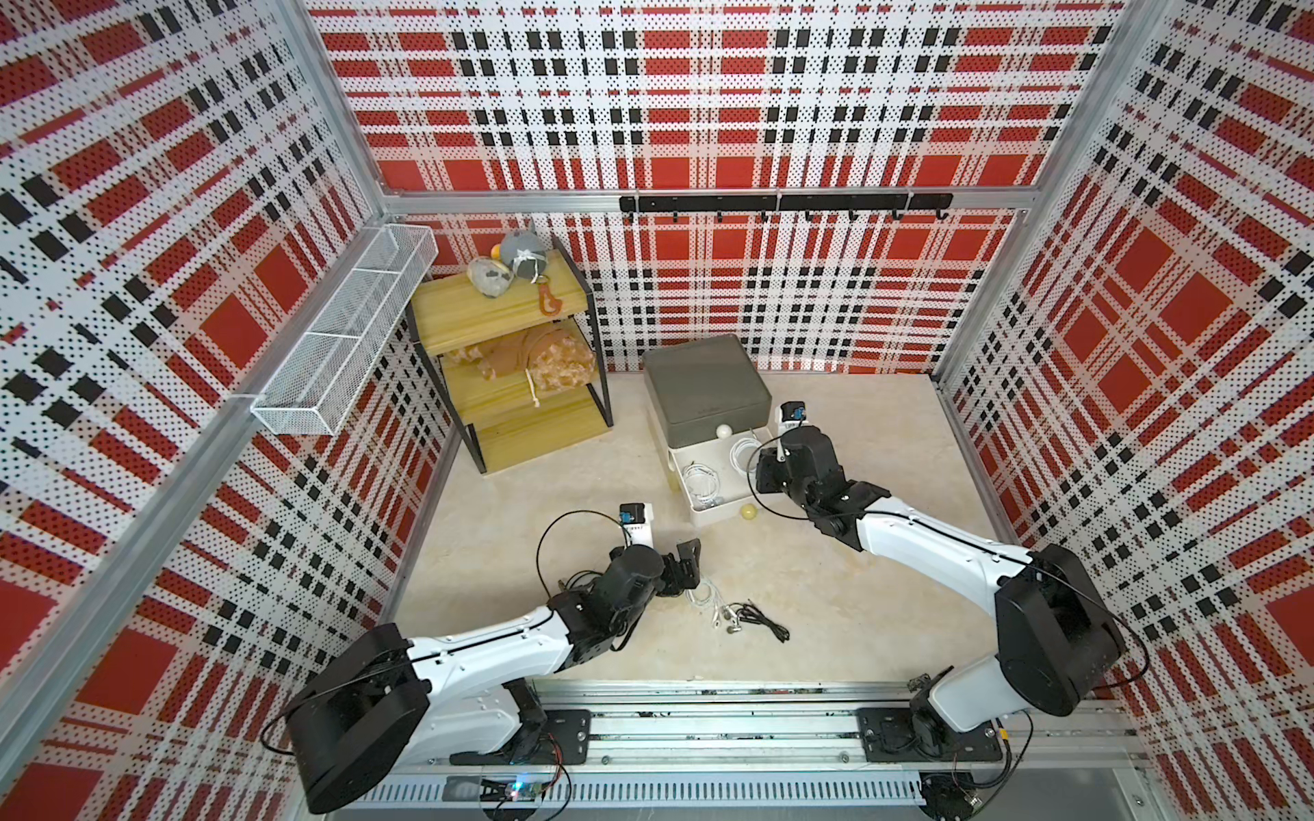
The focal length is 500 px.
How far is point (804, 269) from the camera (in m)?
1.067
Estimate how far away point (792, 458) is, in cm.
67.8
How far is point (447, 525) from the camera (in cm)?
99.5
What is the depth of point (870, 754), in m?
0.733
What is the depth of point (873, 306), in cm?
114.5
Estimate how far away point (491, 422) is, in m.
1.136
